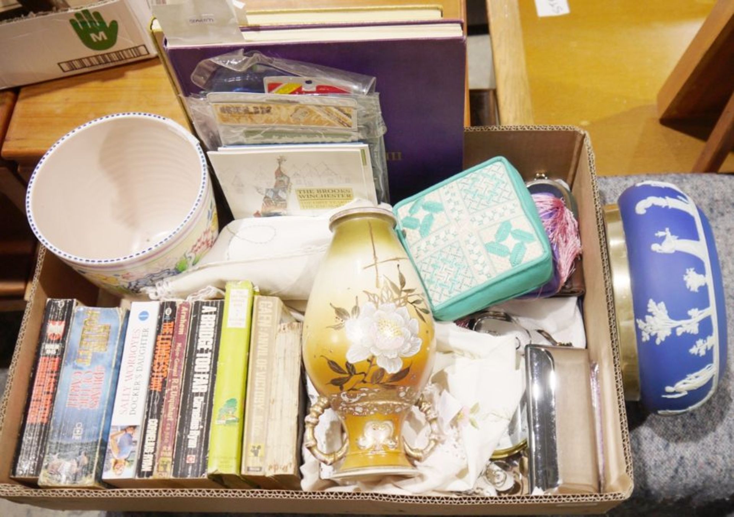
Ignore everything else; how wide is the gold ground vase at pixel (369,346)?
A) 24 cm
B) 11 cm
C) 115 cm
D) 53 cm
B
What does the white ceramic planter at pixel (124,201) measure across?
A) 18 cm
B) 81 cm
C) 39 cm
A
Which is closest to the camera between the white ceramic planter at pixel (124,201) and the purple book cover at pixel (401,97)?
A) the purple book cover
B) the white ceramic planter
A
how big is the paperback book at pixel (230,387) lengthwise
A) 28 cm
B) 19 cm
B
